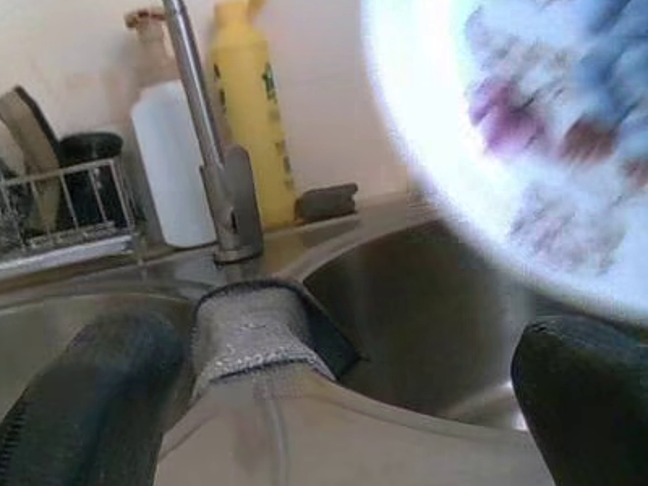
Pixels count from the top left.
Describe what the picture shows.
Dark gripper fingers are in front of a kitchen sink with a tap, a cloth draped over the divider, bottles and a wire rack behind it, and a blurry plate with a patterned surface at the upper right.
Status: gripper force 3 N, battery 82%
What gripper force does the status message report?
3 N
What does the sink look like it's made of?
Stainless steel
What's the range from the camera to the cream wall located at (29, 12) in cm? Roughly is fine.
55 cm, roughly.
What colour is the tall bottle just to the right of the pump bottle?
Yellow
